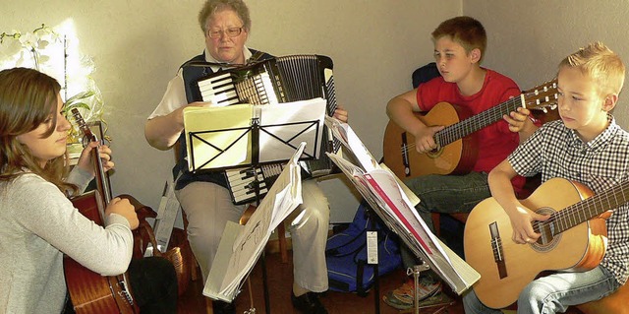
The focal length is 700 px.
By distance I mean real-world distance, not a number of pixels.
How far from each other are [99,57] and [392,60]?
1.44m

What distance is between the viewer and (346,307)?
288 centimetres

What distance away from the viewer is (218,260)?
2.08 m

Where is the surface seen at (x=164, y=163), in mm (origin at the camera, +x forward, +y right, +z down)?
(3445, -739, 34)

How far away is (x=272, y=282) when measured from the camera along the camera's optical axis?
3193 millimetres

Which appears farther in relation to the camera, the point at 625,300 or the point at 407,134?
the point at 407,134

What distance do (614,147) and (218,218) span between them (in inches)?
55.8

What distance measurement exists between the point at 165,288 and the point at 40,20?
1.59 m

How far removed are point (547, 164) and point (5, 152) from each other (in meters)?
1.65

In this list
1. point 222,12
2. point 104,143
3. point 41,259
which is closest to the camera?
point 41,259

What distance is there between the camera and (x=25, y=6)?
10.4 feet

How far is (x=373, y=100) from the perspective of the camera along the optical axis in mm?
3613

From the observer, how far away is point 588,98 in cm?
202

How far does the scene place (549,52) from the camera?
2918mm

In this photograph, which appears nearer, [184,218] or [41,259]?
[41,259]

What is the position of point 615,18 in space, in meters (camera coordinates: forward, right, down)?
(2.53, 1.09, -0.50)

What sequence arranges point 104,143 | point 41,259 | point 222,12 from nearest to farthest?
point 41,259, point 222,12, point 104,143

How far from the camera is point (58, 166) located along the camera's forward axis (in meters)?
2.13

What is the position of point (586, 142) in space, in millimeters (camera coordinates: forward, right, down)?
(2123, 826, -45)

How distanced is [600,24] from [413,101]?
858 millimetres

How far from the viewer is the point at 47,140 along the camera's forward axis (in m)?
1.97

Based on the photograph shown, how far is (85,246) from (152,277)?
0.41 metres

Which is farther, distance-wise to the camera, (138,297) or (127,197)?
(127,197)
